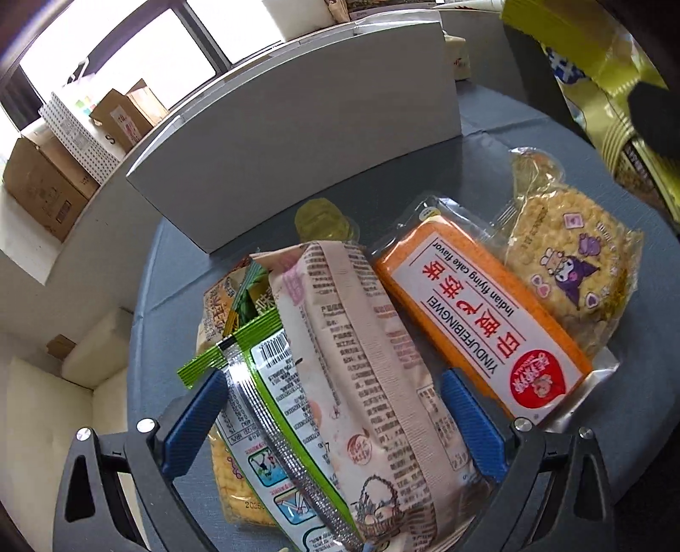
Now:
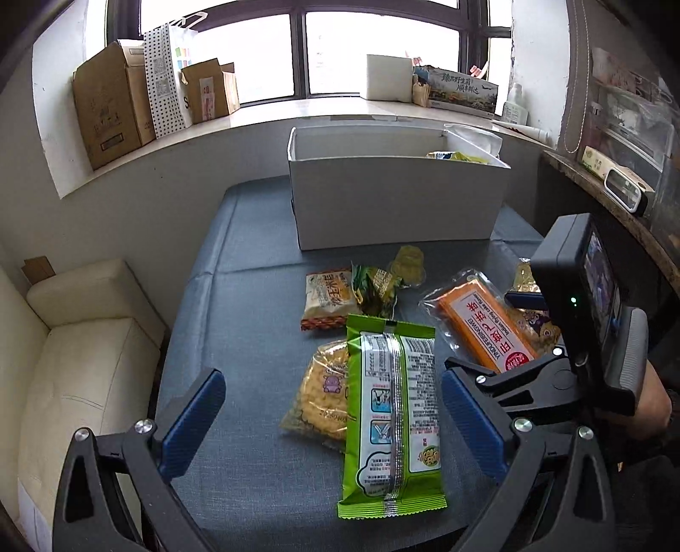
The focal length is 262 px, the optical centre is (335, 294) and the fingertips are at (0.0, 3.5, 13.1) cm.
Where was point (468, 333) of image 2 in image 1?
[431, 329]
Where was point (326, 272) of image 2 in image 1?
[217, 283]
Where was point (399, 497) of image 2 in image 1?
out of view
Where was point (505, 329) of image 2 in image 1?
[506, 303]
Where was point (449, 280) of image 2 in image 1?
[393, 229]
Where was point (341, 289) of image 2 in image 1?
[226, 303]
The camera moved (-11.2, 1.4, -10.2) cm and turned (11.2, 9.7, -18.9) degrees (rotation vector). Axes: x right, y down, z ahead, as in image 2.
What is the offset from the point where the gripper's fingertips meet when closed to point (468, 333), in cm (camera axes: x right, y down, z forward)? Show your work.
Same point in image 1: (431, 329)
Lens distortion: too large to triangulate
Depth ≈ 22.5 cm
Right of the camera ≈ 12.7 cm
Down from the camera ≈ 3.8 cm
From the fingertips = (right, down, depth) − fingertips = (12.7, 3.8, 22.5) − (0.0, 3.5, 13.1) = (12.7, 0.3, 9.4) cm
Between the fingers? no
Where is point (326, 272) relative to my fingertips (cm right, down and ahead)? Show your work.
Same point in image 1: (217, 283)
Lens distortion: small
Without the rotation = (217, 283) rotated by (-11.2, -9.7, 18.9) degrees = (163, 286)
Disparity in x = 163 − 326 = -163 px
Pixels from centre = 163 − 335 = -172 px
Depth = (focal length × move right − pixels from centre × move ahead) ÷ disparity = (262 × (-11.2) − (-172) × (-10.2)) ÷ (-163) = (-2934.4 − 1754.4) ÷ (-163) = -4688.8 ÷ (-163) = 28.8 cm
Right of the camera = (x − centre x) × depth ÷ focal length = (326 − 335) × 28.8 ÷ 262 = -1.0 cm
Down from the camera = (y − centre y) × depth ÷ focal length = (272 − 294) × 28.8 ÷ 262 = -2.4 cm
From the fingertips = (right, down, depth) − fingertips = (-1.0, -2.4, 28.8) − (0.0, 3.5, 13.1) = (-1.0, -5.9, 15.7) cm
Between the fingers? no
